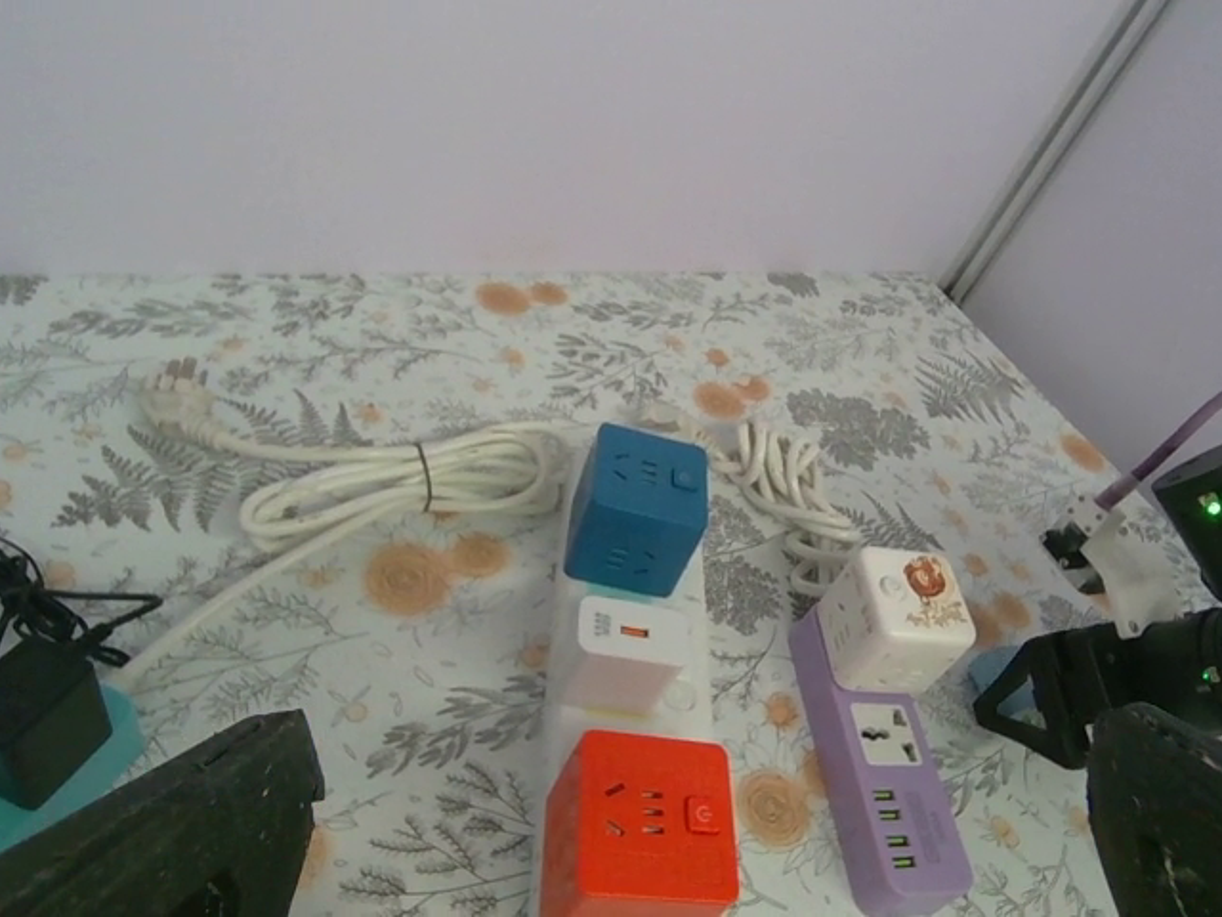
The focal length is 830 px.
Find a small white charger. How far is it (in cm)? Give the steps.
Position in the image: (894, 612)
Edge pixels: (869, 546), (918, 693)
Apparent span = sqrt((918 - 869)^2 + (693 - 546)^2) = 155 px
Physical span ≈ 8.2 cm
Depth = focal length * physical span / apparent span = 830 * 8.2 / 155 = 43.9 cm
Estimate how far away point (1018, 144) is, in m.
0.814
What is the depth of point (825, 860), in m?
0.401
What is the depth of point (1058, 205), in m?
0.833
